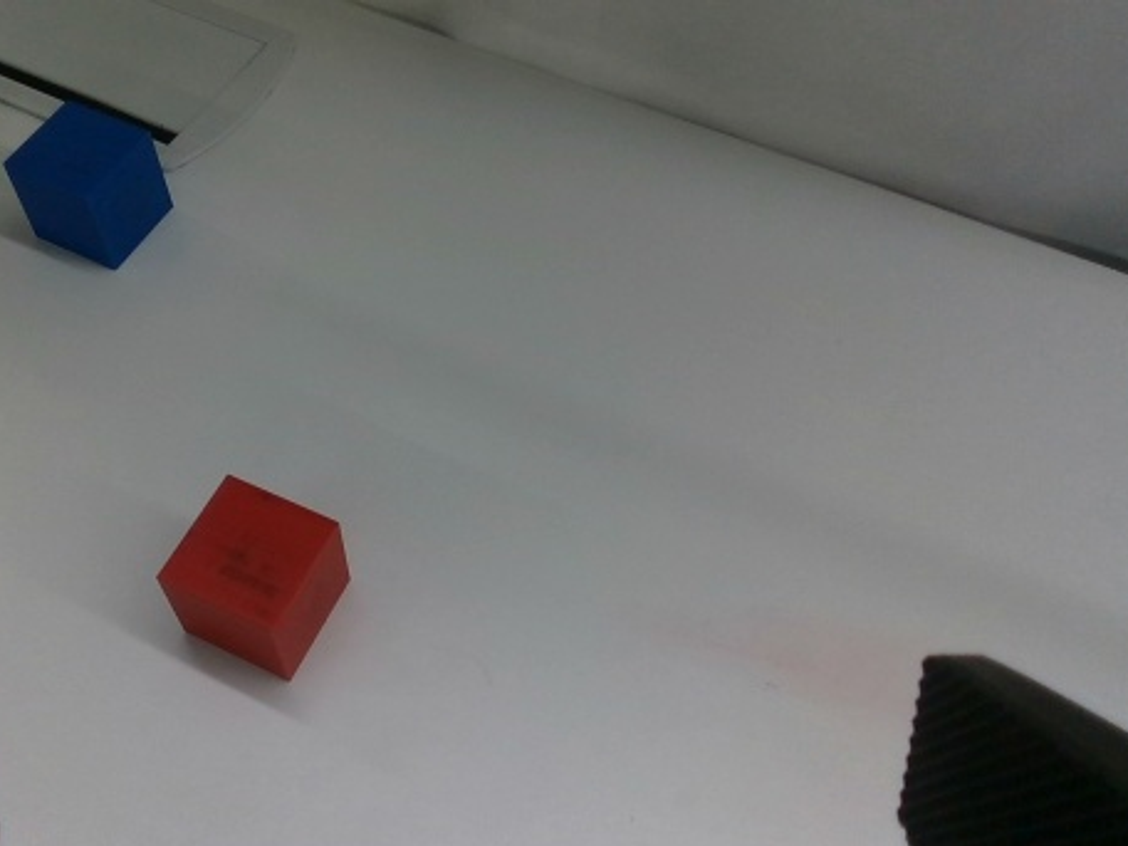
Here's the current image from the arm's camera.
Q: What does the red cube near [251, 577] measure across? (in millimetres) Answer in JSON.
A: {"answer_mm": 64}
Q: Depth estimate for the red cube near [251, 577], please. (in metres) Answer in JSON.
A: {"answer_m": 0.40}
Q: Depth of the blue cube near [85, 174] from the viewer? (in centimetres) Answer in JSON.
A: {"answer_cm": 51}
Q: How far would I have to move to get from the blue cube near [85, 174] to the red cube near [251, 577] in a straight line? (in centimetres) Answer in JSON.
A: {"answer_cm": 23}
